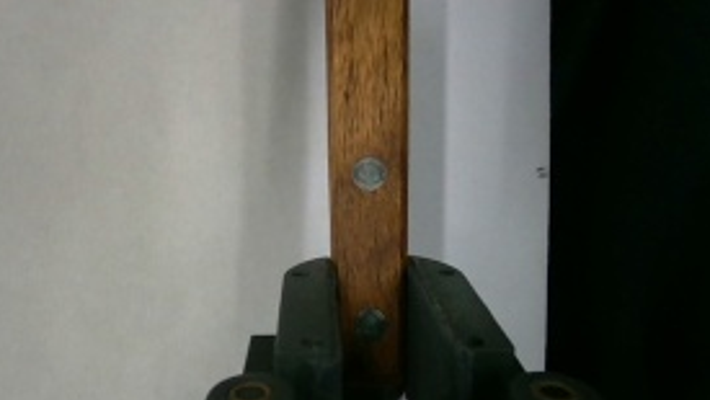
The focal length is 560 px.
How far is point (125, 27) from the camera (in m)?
0.153
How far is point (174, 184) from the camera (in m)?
0.148
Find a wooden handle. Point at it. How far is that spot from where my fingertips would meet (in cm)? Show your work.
Where the fingertips would meet: at (370, 303), depth ~ 11.4 cm
Wooden handle: at (373, 107), depth ~ 8.5 cm
Ahead = object depth - fingertip depth = 8.5 - 11.4 = -2.9 cm
Right of the fingertips ~ -0.2 cm
Down from the fingertips ~ -3.2 cm
Distance = sqrt(ahead**2 + right**2 + down**2) = sqrt((-2.9)**2 + (-0.2)**2 + (-3.2)**2) = 4.3 cm
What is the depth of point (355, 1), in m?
0.086
